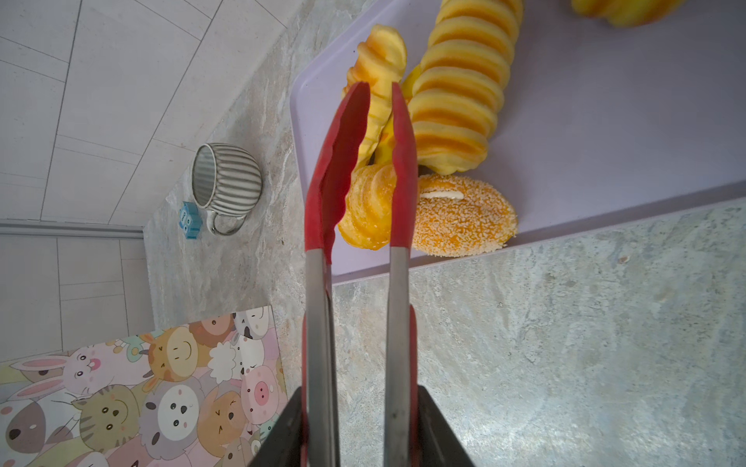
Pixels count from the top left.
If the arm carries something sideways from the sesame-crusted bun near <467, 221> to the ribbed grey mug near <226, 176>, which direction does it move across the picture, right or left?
Left.
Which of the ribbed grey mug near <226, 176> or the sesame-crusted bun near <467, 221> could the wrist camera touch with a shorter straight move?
The sesame-crusted bun.
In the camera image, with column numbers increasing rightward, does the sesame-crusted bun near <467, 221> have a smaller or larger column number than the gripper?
Larger.
